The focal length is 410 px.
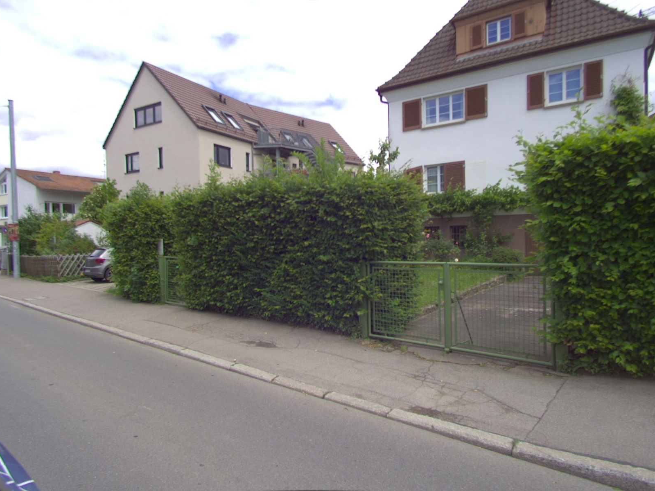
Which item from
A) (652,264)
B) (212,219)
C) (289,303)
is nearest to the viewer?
(652,264)

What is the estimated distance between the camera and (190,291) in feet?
29.3

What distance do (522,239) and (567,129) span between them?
40.4ft

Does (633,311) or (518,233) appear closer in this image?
(633,311)

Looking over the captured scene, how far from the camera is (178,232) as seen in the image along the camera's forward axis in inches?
430

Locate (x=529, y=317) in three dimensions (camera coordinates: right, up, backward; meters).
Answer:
(3.68, -1.28, -7.56)

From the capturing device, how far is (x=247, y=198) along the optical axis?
7278 mm

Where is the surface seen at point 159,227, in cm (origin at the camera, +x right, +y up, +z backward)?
(-434, 46, -1044)

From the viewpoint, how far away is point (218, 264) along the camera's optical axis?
326 inches

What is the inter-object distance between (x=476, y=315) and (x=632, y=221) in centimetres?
406

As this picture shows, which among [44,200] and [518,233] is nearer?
[518,233]

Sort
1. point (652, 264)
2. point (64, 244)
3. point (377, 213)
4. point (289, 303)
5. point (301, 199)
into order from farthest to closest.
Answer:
1. point (64, 244)
2. point (289, 303)
3. point (301, 199)
4. point (377, 213)
5. point (652, 264)

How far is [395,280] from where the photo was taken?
259 inches

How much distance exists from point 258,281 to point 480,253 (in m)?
10.2

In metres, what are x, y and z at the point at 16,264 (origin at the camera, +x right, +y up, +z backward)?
(-17.01, -1.03, -21.86)

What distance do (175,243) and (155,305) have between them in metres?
1.67

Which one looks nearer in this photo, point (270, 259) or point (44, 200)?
point (270, 259)

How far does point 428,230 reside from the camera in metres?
6.94

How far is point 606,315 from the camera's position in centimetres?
431

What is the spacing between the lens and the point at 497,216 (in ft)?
53.1

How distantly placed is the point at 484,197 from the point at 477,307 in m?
8.31

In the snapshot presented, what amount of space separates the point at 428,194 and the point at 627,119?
3.23 m

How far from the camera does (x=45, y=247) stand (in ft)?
64.6
